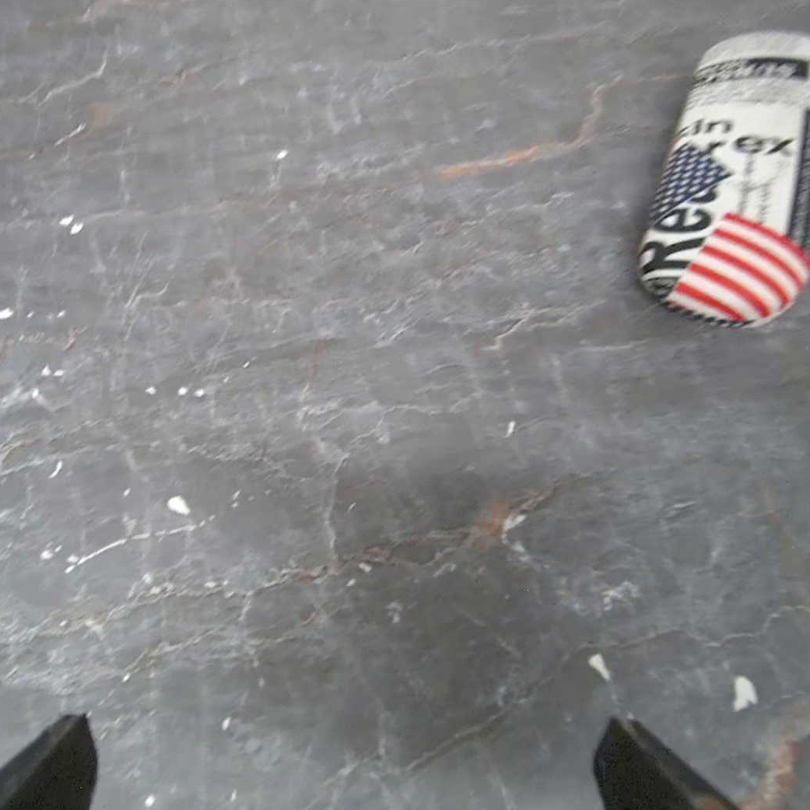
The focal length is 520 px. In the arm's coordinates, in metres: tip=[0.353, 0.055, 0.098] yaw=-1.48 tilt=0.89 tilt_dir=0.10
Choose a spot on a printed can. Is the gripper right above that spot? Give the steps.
Printed can: pixel (741, 177)
Spot straight below the gripper: (358, 724)
Error right in the picture ≈ 0.160 m
Error up in the picture ≈ 0.192 m
Picture right, in the arm's axes = (cos(yaw), sin(yaw)) = (cos(-1.48), sin(-1.48)) = (0.091, -0.996)
Picture up, in the arm's axes = (-sin(yaw), cos(yaw)) = (0.996, 0.091)
Move = error right × picture right + error up × picture up = 0.160 × (0.091, -0.996) + 0.192 × (0.996, 0.091) = (0.206, -0.142) m
New position = tip + move = (0.353, 0.055) + (0.206, -0.142) = (0.559, -0.087) m
Distance to move = √(0.206² + (-0.142)²) = 0.250 m
Lined up (within 0.02 m)? 0.250 ≥ 0.02, so no
